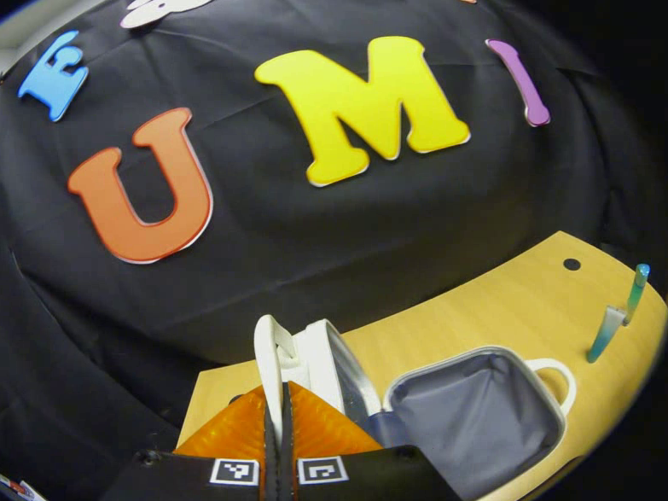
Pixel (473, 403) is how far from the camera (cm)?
31.9 cm
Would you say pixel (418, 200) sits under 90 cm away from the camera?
yes
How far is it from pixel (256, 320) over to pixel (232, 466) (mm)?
523 mm
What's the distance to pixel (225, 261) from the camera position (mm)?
491 mm
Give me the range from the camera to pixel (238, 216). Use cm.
47.0 cm
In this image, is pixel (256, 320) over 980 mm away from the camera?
no
